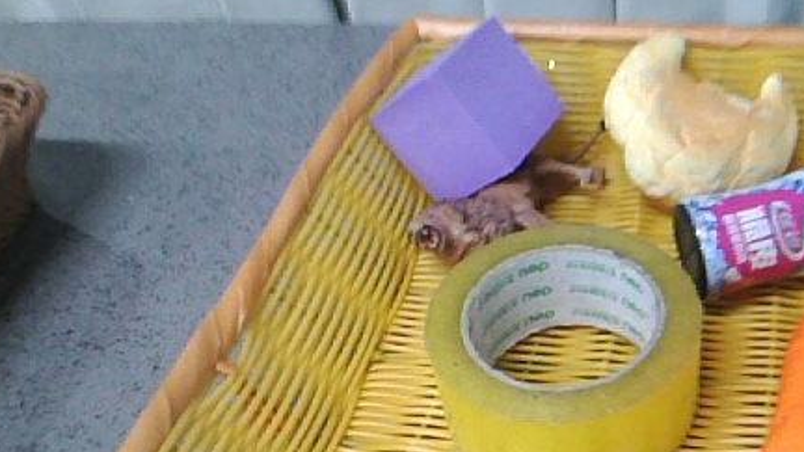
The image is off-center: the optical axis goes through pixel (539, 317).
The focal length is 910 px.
Determine the 3D coordinates of the small dark jar in the camera frame, defined as x right, y down, z forward, and express them in mm.
(104, -37, 397)
Relative to the camera, where is the tape? Axes are x right, y down, z forward; units are mm.
(12, 20, 418)
